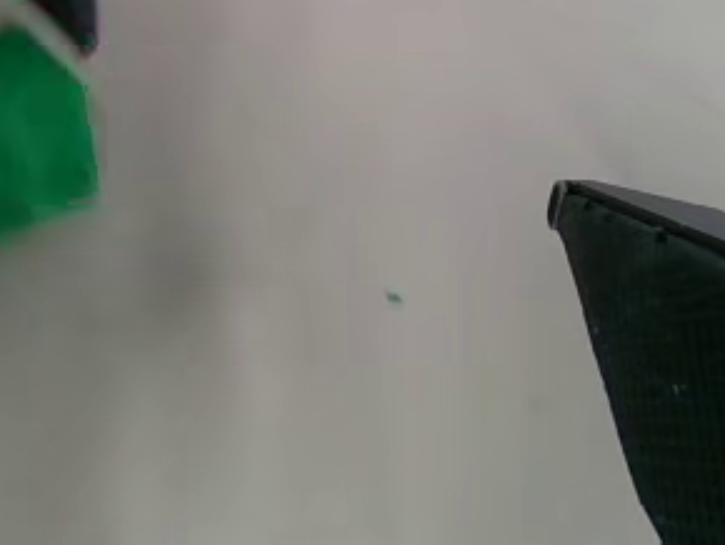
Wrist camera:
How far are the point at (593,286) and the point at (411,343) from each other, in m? 0.142
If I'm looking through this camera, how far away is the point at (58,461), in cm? 19.8
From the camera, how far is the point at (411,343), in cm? 24.5
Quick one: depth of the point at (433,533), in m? 0.216
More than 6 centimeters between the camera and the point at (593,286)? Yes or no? Yes.
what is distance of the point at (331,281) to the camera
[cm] 25.0
